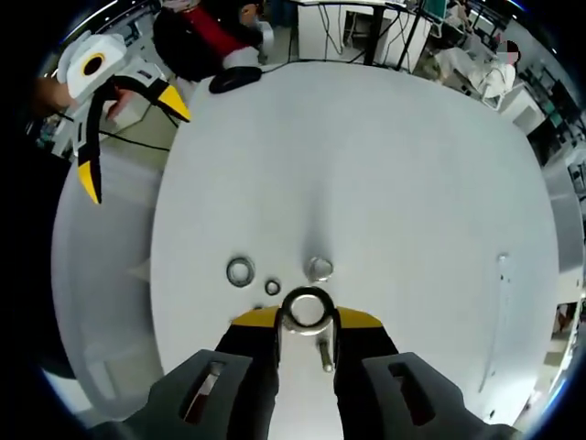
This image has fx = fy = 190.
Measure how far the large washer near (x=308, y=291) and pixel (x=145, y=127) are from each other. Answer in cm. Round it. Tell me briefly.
Somewhere around 180 cm.

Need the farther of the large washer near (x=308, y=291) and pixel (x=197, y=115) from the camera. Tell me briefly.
Pixel (x=197, y=115) is the more distant one.

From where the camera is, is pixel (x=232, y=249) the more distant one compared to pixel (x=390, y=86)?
No.

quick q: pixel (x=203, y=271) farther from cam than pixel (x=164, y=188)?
No.

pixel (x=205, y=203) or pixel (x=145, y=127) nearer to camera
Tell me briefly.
Pixel (x=205, y=203), by the look of it.

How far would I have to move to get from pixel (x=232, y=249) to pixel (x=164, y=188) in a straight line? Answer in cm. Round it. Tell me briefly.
Roughly 16 cm in a straight line.

